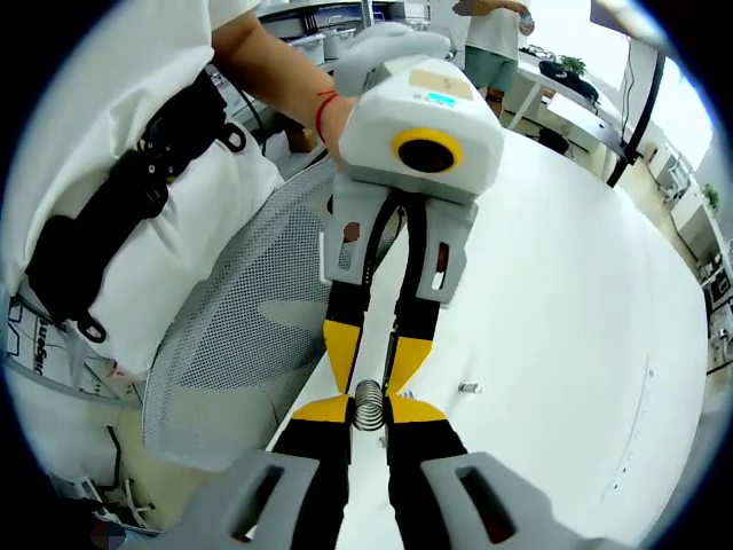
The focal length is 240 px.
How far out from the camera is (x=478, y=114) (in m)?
0.063

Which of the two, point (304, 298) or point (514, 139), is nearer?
point (304, 298)

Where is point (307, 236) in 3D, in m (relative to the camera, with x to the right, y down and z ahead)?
(-0.078, -0.059, 0.287)

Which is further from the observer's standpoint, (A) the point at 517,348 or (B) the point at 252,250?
(A) the point at 517,348

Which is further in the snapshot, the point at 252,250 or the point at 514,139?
the point at 514,139

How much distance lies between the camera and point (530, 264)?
31.9 centimetres

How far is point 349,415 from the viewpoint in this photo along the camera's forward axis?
9.1 cm

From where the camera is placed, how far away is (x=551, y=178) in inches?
15.56

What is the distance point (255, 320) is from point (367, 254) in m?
0.202

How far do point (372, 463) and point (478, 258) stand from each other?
315 millimetres

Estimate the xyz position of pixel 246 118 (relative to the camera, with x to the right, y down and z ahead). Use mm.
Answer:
(-629, -841, 896)

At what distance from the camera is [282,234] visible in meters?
0.267

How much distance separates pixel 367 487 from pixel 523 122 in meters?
3.084

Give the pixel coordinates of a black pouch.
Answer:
(127, 217)

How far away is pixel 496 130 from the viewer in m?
0.066

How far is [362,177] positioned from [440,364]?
0.241 metres

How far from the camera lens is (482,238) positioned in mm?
346

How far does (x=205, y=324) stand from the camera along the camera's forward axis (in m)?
0.221
